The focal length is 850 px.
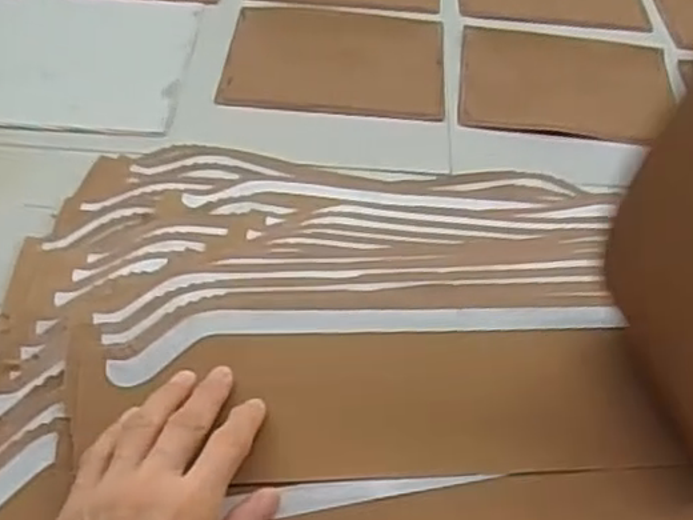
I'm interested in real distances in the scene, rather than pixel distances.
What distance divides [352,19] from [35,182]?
0.337m

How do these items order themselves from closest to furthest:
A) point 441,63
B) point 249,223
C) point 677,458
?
1. point 677,458
2. point 249,223
3. point 441,63

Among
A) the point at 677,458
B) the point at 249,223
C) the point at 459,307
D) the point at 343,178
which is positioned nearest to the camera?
the point at 677,458

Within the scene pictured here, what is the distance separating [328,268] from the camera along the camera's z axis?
1.705ft

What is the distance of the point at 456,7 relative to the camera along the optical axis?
81.5 cm

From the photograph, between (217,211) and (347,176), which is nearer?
(217,211)

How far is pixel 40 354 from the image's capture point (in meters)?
0.468

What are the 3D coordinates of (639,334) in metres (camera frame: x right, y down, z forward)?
(0.159, 0.040, 0.450)

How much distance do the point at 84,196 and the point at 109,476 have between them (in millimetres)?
268

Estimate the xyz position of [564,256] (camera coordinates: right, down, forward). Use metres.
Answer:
(0.132, -0.002, 0.505)

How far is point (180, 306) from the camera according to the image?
48.3 cm

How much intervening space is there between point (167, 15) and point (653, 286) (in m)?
0.522

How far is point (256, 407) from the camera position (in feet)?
1.427

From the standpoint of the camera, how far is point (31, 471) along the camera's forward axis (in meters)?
0.430

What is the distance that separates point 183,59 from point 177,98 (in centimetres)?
5.0

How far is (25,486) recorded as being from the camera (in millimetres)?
426

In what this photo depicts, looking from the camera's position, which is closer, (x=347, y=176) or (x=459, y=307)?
(x=459, y=307)

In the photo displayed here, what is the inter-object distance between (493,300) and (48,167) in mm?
339

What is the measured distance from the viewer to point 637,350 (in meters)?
0.451

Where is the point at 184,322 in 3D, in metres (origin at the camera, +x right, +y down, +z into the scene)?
(-0.089, 0.035, 0.475)

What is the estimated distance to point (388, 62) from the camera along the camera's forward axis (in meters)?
0.751

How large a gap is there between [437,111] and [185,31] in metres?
0.239

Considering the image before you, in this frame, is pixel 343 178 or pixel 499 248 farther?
pixel 343 178
